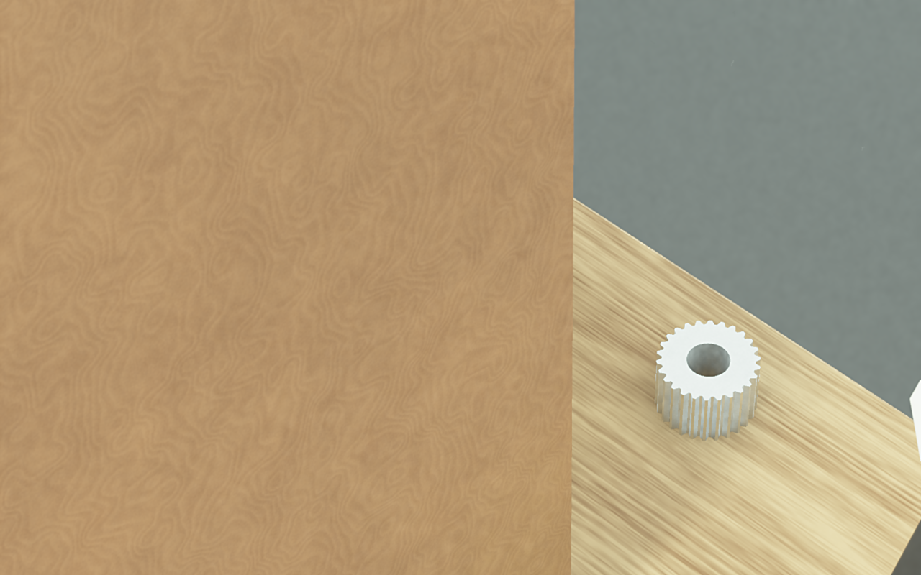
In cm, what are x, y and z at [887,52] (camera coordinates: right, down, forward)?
(30.0, -16.6, 185.7)

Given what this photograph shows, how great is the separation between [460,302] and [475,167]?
0.138 ft

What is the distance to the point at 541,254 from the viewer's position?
0.655 m

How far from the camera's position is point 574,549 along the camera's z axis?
83.2cm

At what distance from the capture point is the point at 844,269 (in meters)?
1.725

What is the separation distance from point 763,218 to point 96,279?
1.272m

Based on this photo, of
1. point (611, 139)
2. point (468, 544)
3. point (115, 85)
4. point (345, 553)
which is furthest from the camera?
point (611, 139)

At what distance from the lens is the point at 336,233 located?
1.887 feet

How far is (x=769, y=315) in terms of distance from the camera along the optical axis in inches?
66.98

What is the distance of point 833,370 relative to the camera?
0.877 m

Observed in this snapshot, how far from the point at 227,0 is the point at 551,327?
20.3cm

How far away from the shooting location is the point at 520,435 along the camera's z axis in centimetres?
70.0

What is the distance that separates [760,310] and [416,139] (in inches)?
44.97

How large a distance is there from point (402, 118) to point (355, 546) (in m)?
0.135

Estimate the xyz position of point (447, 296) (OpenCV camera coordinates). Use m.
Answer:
(-0.003, 0.002, 0.629)

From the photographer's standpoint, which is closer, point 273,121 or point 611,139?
point 273,121

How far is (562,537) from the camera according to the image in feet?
2.482

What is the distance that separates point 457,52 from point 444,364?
10.0 cm

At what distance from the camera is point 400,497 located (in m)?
0.664

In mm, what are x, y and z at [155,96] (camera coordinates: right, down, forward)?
(-58, -36, 499)

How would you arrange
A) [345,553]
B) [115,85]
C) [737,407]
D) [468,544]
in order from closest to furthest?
[115,85]
[345,553]
[468,544]
[737,407]

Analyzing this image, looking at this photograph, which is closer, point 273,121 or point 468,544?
point 273,121
